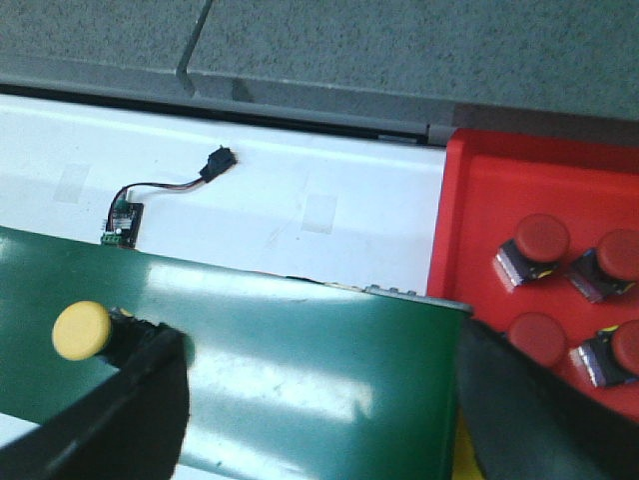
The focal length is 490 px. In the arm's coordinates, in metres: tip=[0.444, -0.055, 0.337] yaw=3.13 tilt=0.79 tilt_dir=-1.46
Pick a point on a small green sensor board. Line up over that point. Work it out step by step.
Small green sensor board: pixel (124, 219)
Spot straight below the gripper: (375, 421)
Offset right in the picture ~ -0.243 m
Offset up in the picture ~ 0.200 m
Picture right, in the arm's axes = (cos(yaw), sin(yaw)) = (cos(3.13), sin(3.13)) = (-1.000, 0.012)
Picture up, in the arm's axes = (-sin(yaw), cos(yaw)) = (-0.012, -1.000)
Move = offset right * picture right + offset up * picture up = -0.243 * (-1.000, 0.012) + 0.200 * (-0.012, -1.000) = (0.241, -0.203) m
New position = tip + move = (0.444, -0.055) + (0.241, -0.203) = (0.685, -0.258) m
Distance to move = sqrt(0.241**2 + (-0.203)**2) = 0.315 m
Lined up to begin with (within 0.02 m)? 0.315 >= 0.02, so no
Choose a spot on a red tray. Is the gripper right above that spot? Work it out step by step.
Red tray: pixel (478, 221)
Spot straight below the gripper: (375, 421)
Offset right in the picture ~ 0.104 m
Offset up in the picture ~ 0.170 m
Picture right, in the arm's axes = (cos(yaw), sin(yaw)) = (cos(3.13), sin(3.13)) = (-1.000, 0.012)
Picture up, in the arm's axes = (-sin(yaw), cos(yaw)) = (-0.012, -1.000)
Move = offset right * picture right + offset up * picture up = 0.104 * (-1.000, 0.012) + 0.170 * (-0.012, -1.000) = (-0.106, -0.169) m
New position = tip + move = (0.444, -0.055) + (-0.106, -0.169) = (0.338, -0.224) m
Distance to move = sqrt((-0.106)**2 + (-0.169)**2) = 0.199 m
Lined up (within 0.02 m)? 0.199 >= 0.02, so no
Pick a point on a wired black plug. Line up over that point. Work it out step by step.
Wired black plug: pixel (215, 160)
Spot straight below the gripper: (375, 421)
Offset right in the picture ~ -0.149 m
Offset up in the picture ~ 0.256 m
Picture right, in the arm's axes = (cos(yaw), sin(yaw)) = (cos(3.13), sin(3.13)) = (-1.000, 0.012)
Picture up, in the arm's axes = (-sin(yaw), cos(yaw)) = (-0.012, -1.000)
Move = offset right * picture right + offset up * picture up = -0.149 * (-1.000, 0.012) + 0.256 * (-0.012, -1.000) = (0.146, -0.258) m
New position = tip + move = (0.444, -0.055) + (0.146, -0.258) = (0.590, -0.313) m
Distance to move = sqrt(0.146**2 + (-0.258)**2) = 0.296 m
Lined up to begin with (within 0.02 m)? 0.296 >= 0.02, so no
